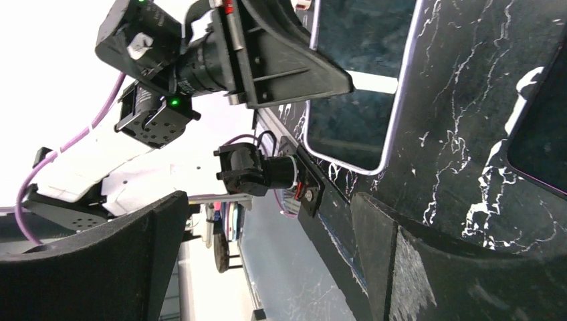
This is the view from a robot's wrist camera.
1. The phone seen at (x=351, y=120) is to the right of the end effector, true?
yes
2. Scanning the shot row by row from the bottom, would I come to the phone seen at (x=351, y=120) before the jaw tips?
no
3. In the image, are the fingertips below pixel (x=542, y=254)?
no
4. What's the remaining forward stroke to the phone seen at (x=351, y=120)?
approximately 8.5 centimetres
